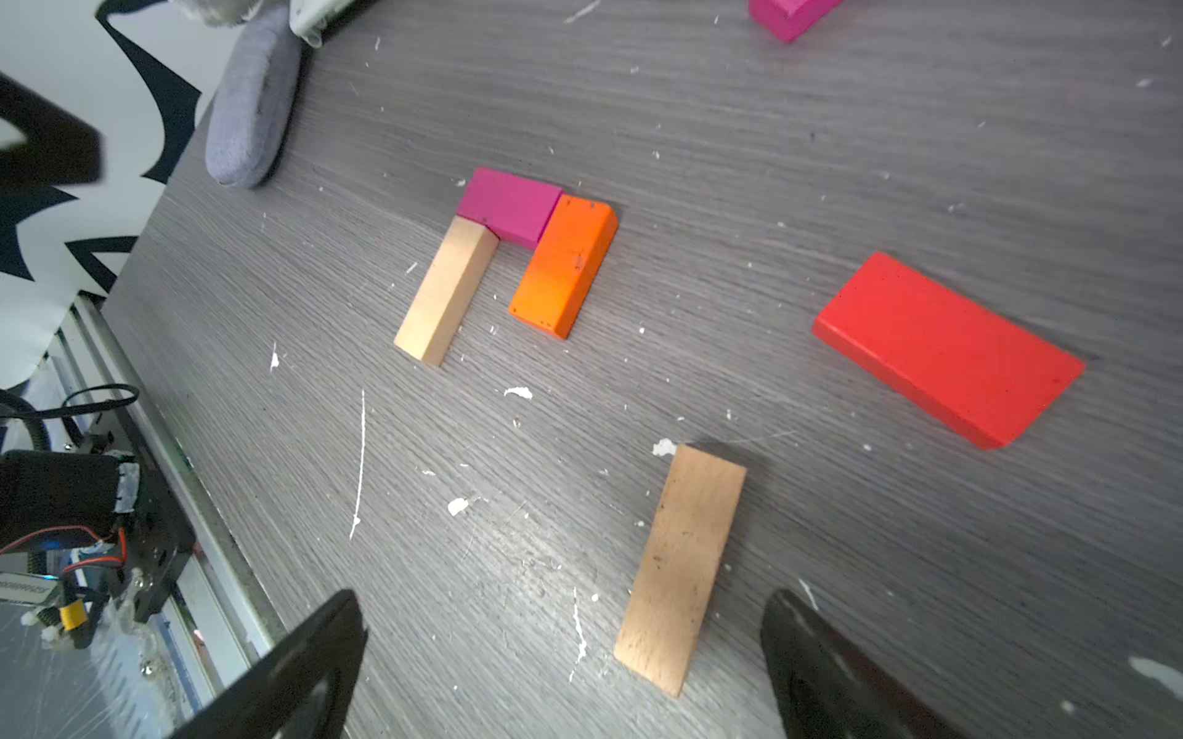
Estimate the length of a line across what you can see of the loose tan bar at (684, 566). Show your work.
Physical size ≈ 2.5 cm
Endpoints: (642, 554), (716, 576)
Apparent size = √((716 − 642)² + (576 − 554)²) = 77 px
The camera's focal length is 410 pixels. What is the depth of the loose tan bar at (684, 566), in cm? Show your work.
Depth = focal length × physical size / apparent size = 410 × 2.5 / 77 = 13.3 cm
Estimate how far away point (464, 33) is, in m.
0.282
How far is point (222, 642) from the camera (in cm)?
24.9
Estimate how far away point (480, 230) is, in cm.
21.6
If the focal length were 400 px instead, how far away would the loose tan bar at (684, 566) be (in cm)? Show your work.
Depth = focal length × physical size / apparent size = 400 × 2.5 / 77 = 13.0 cm
